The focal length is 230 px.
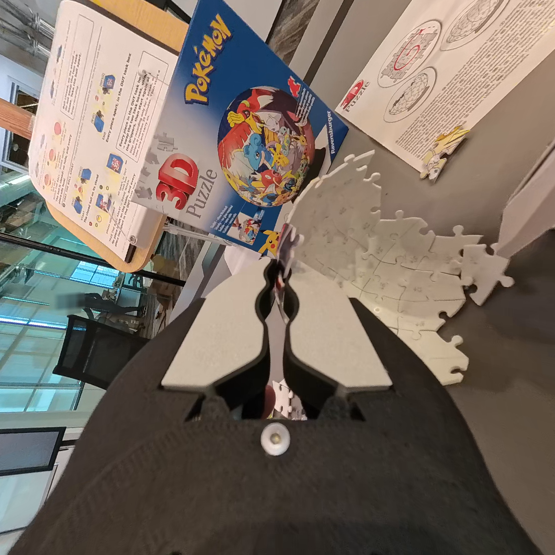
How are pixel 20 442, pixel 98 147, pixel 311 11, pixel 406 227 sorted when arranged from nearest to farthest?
pixel 406 227 < pixel 98 147 < pixel 20 442 < pixel 311 11

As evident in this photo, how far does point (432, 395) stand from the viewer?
0.061 m

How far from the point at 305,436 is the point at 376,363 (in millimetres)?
32

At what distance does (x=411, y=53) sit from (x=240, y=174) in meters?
0.219

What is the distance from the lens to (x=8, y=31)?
8.252ft

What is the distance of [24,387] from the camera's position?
13.289 ft

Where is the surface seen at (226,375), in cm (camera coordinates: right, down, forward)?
(-1.4, 2.8, 6.5)

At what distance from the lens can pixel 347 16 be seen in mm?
383

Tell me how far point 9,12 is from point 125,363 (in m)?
3.992

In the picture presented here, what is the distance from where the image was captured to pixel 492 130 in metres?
0.164

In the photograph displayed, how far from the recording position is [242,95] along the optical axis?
0.232m

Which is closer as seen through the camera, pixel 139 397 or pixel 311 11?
pixel 139 397

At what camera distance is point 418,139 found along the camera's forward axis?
0.687 ft

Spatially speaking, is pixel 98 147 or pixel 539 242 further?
pixel 98 147

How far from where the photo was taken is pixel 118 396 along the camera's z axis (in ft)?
0.198

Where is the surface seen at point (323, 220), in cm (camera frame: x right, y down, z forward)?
(3.3, -4.0, 16.4)

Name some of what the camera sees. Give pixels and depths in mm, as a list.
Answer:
- instruction sheet (450,75): 201 mm
- puzzle box (240,141): 247 mm
- clipboard sheet (90,135): 345 mm

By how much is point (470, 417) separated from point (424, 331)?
0.167ft
